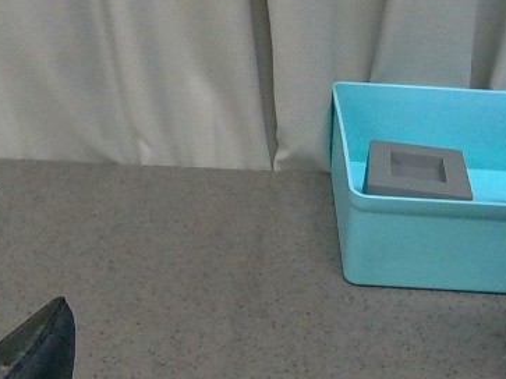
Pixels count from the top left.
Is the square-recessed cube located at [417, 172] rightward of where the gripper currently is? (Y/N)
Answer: Y
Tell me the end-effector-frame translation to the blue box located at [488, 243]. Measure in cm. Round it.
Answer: Right: 19 cm, down: 19 cm, forward: 31 cm
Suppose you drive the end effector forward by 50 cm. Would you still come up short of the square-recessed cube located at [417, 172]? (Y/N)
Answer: N
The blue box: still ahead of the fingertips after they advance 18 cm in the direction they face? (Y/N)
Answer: Y
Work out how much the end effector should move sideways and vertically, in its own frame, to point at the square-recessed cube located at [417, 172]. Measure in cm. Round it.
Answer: Right: 15 cm, down: 16 cm
